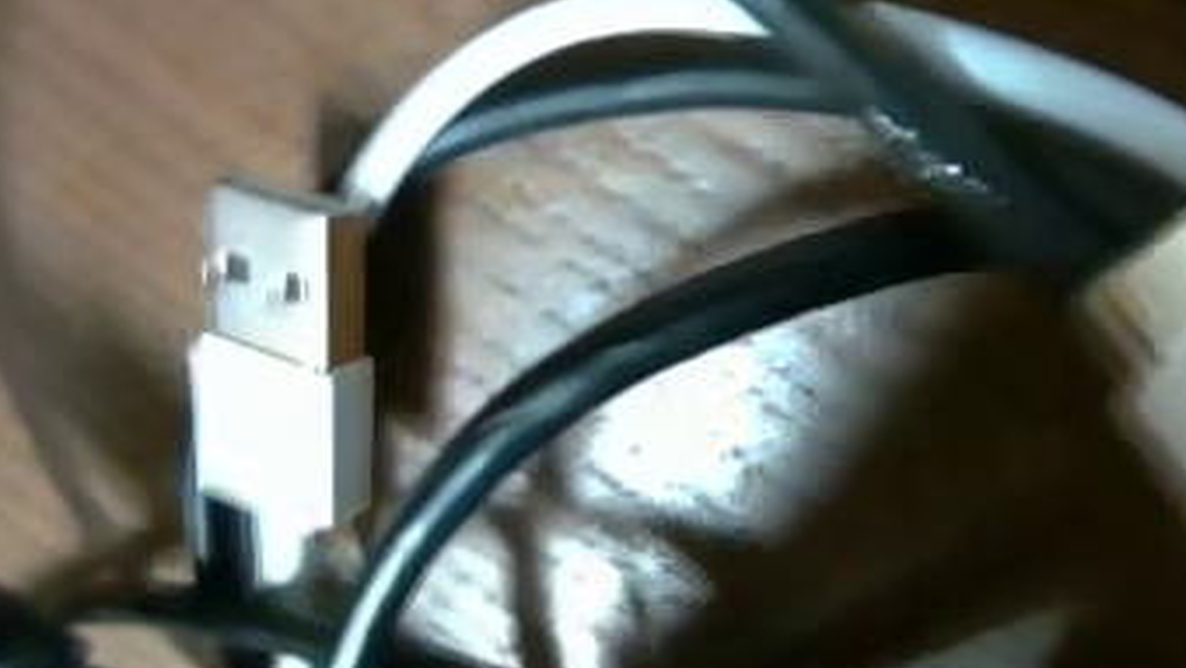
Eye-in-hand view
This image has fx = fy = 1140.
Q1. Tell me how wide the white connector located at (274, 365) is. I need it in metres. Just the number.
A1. 0.016

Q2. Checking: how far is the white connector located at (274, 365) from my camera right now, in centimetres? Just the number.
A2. 9.4

